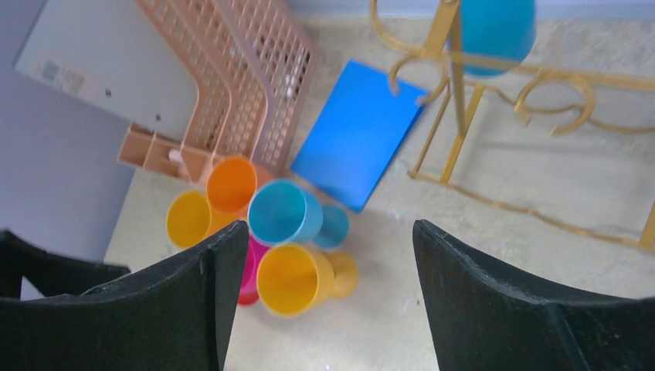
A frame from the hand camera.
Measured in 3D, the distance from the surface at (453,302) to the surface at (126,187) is 87.8 cm.
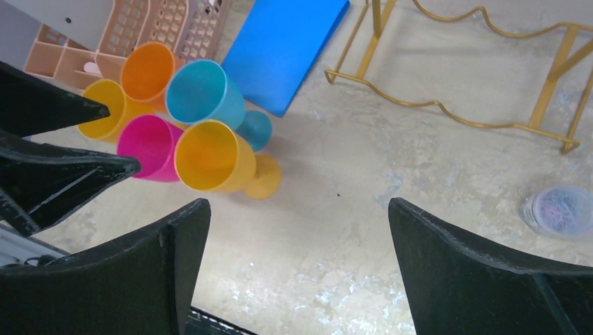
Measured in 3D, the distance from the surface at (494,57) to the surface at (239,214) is 45.9 cm.
